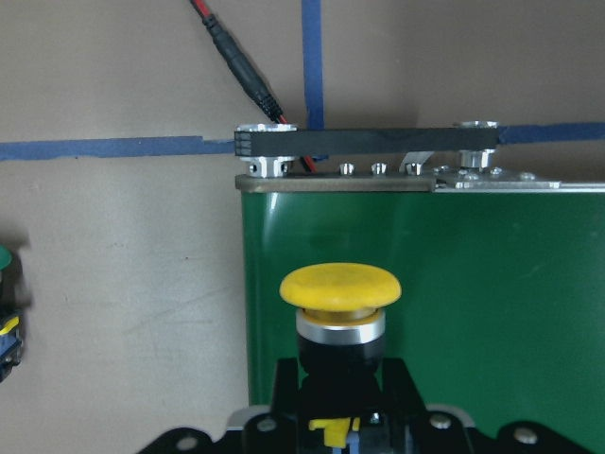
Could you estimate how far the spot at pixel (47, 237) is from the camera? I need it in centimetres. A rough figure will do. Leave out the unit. 25
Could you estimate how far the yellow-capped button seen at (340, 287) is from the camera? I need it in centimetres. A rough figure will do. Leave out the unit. 14
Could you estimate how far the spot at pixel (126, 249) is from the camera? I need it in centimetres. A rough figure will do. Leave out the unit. 25
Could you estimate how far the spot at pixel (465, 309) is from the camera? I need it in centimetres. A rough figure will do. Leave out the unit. 19
